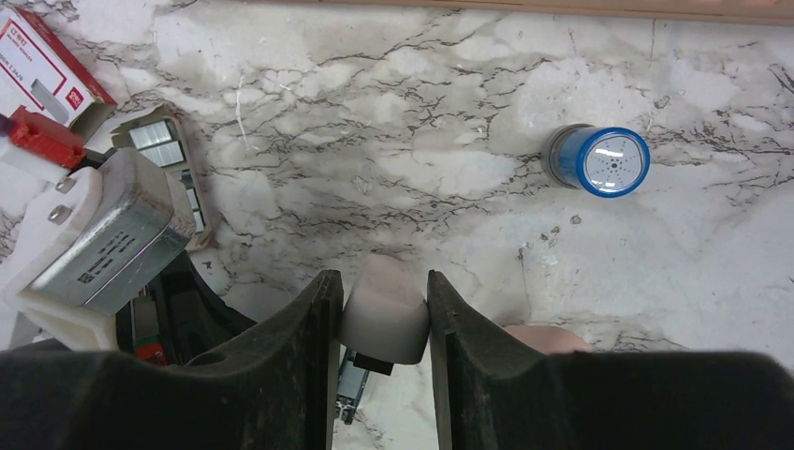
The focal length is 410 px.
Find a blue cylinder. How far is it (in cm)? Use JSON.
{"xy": [599, 157], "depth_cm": 15.6}
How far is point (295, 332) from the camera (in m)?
0.087
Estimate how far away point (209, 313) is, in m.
0.180
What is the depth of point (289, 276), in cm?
25.3
